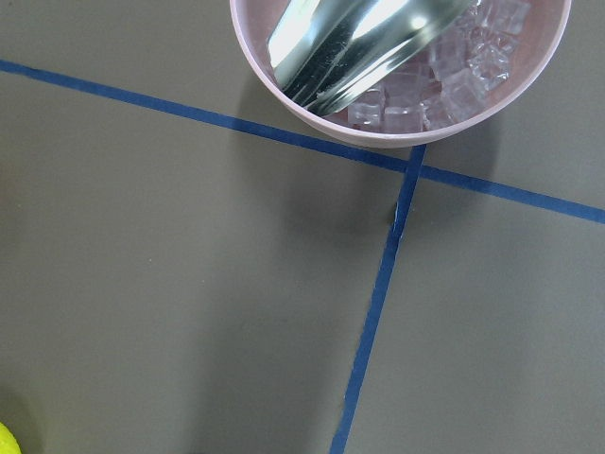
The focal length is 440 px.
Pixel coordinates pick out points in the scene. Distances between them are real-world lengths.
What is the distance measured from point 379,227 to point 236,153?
12.9 cm

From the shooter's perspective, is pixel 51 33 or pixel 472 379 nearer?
pixel 472 379

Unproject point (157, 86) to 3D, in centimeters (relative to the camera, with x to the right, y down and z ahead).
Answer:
(-12.3, -11.7, 36.9)

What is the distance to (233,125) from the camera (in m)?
0.359

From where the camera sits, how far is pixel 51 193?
1.197 feet

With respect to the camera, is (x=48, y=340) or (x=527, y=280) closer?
(x=527, y=280)

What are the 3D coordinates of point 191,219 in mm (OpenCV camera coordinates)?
(-90, -5, 351)

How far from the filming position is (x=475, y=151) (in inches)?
13.31

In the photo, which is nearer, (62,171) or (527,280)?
(527,280)

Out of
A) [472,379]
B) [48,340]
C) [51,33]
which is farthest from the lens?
[51,33]

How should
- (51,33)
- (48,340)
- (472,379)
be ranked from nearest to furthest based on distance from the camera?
(472,379) → (48,340) → (51,33)

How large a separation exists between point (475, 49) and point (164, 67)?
0.247 m

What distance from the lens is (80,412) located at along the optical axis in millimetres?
339

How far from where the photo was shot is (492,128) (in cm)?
33.9

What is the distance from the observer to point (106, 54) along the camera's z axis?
37.7cm

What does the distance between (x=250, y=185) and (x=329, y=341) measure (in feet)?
0.448

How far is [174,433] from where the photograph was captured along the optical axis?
331 mm

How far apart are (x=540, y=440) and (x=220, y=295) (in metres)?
0.254

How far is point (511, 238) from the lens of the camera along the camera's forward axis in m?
0.327

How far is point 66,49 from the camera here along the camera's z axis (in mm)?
381

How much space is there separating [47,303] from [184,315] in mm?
115

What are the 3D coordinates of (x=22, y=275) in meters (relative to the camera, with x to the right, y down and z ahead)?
(-0.231, 0.041, 0.358)

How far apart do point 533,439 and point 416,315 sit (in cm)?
11.7
